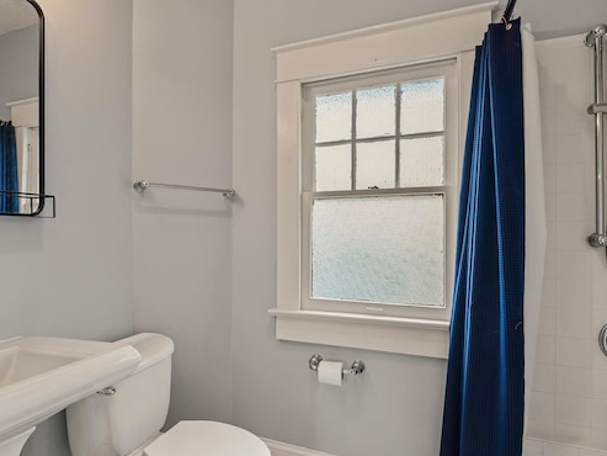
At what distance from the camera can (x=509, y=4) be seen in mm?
1346

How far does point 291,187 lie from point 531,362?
113 centimetres

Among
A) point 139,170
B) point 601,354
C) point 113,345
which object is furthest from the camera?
point 139,170

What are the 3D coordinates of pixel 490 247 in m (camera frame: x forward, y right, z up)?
(1.42, 0.64, -0.07)

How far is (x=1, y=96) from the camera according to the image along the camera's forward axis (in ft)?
3.95

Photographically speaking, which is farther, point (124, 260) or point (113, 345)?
point (124, 260)

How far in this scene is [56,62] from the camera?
4.59 ft

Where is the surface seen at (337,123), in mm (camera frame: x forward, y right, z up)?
(1851, 155, 483)

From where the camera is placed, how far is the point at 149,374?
1.43 m

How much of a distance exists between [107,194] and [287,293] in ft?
3.02

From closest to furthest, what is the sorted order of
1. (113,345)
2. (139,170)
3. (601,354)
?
(113,345)
(601,354)
(139,170)

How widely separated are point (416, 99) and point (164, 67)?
1.17 m

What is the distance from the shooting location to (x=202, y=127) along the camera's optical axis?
1.89 m

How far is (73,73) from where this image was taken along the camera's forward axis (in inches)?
57.8

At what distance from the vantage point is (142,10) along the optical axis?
179cm

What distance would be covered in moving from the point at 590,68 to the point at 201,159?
158 cm

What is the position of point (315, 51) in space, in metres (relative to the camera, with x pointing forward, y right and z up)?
(1.81, 0.05, 0.80)

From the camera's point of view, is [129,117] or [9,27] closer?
[9,27]

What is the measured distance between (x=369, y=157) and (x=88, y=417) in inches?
59.5

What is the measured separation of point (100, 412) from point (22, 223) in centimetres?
71

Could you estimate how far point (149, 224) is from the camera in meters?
1.80

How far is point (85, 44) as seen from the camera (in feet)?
5.01

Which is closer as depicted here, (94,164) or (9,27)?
(9,27)
